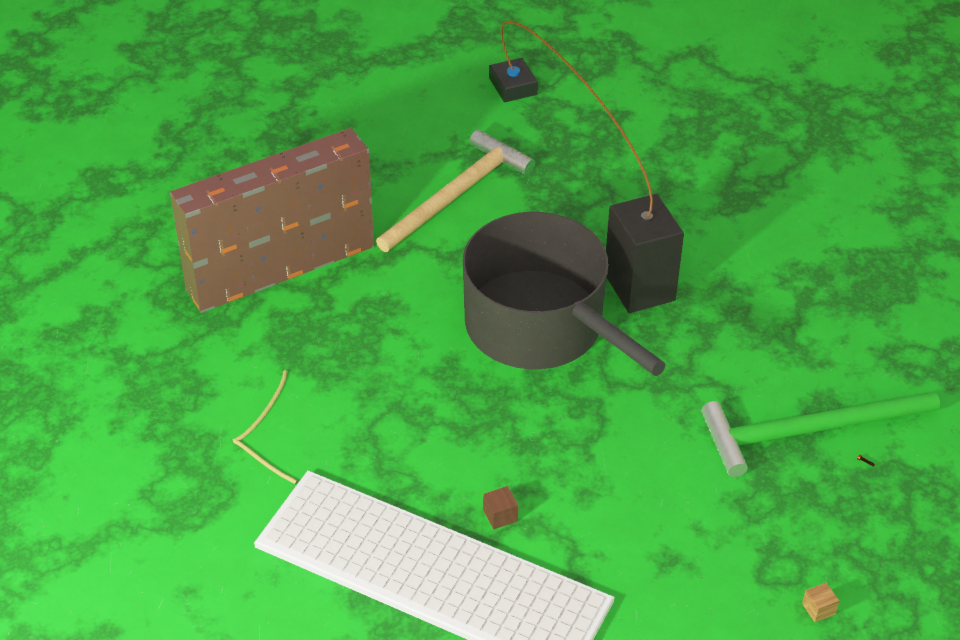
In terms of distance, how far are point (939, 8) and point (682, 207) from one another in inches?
27.82

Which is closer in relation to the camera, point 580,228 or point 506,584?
point 506,584

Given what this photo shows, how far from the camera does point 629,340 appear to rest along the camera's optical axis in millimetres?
2225

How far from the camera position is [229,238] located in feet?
7.791

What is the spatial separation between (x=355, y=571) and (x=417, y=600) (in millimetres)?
88

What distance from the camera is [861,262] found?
2523 millimetres

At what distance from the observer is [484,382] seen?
235.3 cm

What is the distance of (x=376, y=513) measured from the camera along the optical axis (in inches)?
85.61

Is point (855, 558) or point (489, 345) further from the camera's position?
point (489, 345)

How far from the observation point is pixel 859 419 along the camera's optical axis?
2.289 m

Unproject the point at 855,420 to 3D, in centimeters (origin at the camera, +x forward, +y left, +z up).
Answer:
(228.8, -50.0, -13.4)

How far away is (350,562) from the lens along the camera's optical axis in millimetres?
2122

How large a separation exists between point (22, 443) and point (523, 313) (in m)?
0.685

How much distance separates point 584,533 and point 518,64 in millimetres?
928

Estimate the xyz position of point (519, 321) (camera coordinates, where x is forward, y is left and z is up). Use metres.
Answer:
(2.302, -0.053, -0.002)

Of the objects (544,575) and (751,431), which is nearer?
(544,575)

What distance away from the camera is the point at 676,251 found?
2388 millimetres

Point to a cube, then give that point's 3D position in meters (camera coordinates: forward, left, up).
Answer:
(500, 507), at (2.161, -0.026, -0.236)
